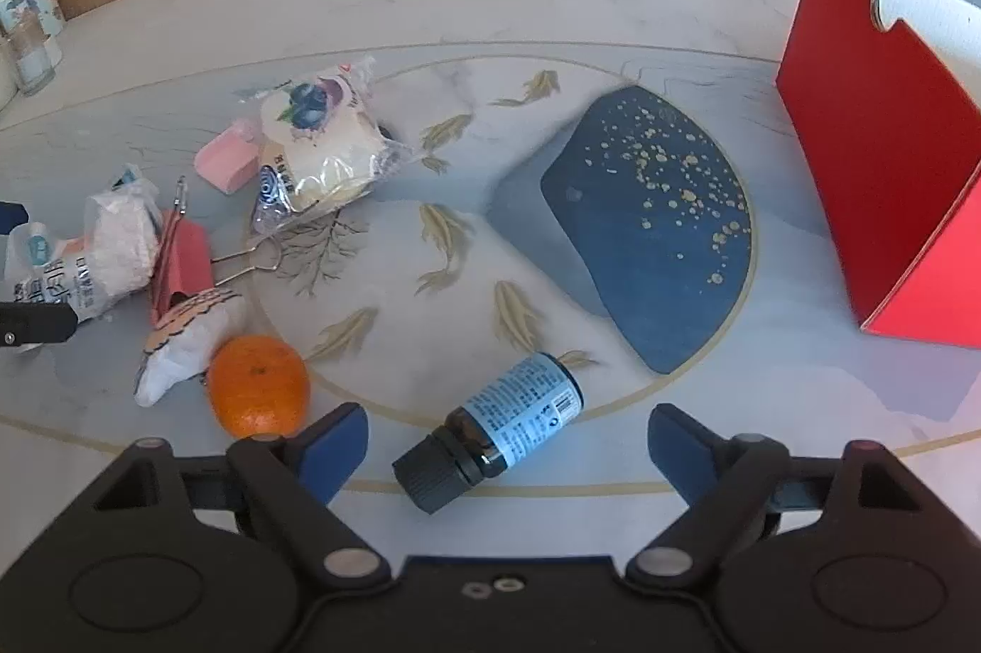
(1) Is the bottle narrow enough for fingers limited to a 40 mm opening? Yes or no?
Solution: yes
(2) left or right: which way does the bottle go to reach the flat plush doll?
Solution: left
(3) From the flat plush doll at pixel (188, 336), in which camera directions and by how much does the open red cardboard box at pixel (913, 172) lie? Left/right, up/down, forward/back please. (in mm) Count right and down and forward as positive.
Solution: 257, -59, 9
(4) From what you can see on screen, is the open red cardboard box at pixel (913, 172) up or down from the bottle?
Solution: up
